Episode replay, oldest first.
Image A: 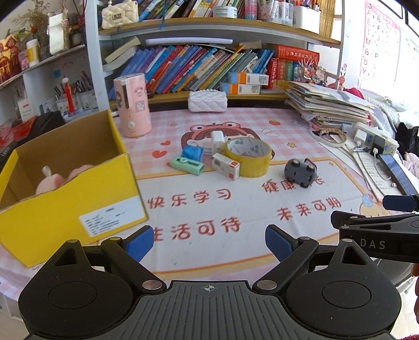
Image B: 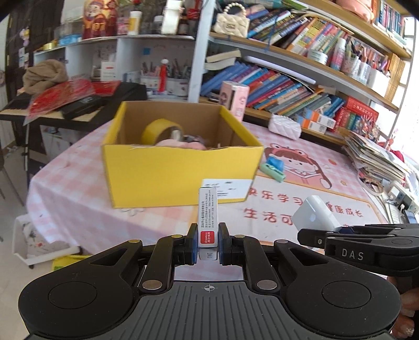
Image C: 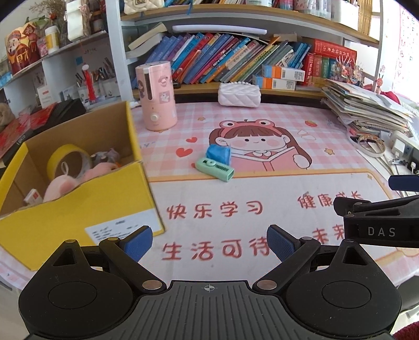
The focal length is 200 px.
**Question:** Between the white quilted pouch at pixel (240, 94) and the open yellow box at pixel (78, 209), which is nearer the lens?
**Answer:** open yellow box

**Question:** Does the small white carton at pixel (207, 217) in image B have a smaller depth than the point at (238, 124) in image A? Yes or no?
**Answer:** Yes

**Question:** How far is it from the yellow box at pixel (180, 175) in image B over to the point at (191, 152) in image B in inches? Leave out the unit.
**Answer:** 1.6

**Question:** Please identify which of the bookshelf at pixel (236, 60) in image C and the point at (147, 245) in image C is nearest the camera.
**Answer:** point at (147, 245) in image C

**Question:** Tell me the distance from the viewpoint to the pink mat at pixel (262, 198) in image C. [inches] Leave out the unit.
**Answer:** 11.4

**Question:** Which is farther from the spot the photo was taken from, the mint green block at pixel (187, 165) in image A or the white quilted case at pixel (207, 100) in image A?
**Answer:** white quilted case

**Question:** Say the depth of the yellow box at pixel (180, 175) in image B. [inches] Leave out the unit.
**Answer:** 11.3

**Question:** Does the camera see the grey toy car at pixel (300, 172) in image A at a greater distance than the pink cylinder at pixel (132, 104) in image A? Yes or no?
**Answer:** No

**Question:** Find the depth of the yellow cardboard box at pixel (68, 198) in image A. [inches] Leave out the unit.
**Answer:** 7.3

